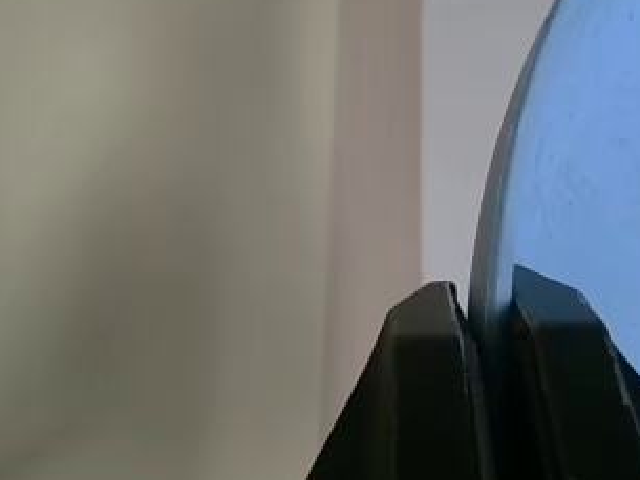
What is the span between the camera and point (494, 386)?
0.261 feet

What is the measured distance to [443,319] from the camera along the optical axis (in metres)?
0.078

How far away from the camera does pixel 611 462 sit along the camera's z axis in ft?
0.209

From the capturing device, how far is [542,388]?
69 millimetres

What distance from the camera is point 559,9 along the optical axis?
0.341 ft

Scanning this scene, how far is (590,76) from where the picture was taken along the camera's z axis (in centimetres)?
12.0

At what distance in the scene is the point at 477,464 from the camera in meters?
0.065

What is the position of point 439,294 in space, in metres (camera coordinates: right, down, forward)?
(0.012, 0.006, 0.084)

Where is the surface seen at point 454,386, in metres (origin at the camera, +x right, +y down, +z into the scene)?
(0.012, 0.013, 0.071)

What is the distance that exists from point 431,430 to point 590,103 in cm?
7.1

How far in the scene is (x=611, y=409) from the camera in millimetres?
68

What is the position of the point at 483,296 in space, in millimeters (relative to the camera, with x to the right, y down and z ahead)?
(17, 6, 84)

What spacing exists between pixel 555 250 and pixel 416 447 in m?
0.056

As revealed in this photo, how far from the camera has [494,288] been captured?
8.3 cm
